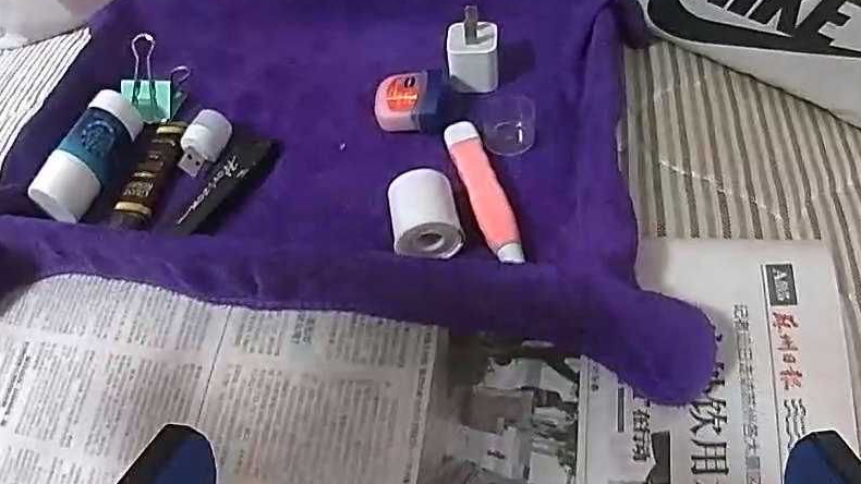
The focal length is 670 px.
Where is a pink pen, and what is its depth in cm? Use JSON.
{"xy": [477, 174], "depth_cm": 30.7}
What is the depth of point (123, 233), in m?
0.274
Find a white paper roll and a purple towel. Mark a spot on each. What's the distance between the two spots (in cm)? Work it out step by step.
White paper roll: pixel (423, 209), depth: about 27.8 cm
Purple towel: pixel (290, 57), depth: about 38.6 cm
Difference in the image plane: about 13.9 cm
Depth difference = 38.6 - 27.8 = 10.8 cm
Distance = sqrt(difference in the image plane^2 + depth difference^2) = sqrt(13.9^2 + 10.8^2) = 17.6 cm
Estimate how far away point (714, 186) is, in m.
0.323
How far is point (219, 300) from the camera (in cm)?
28.8
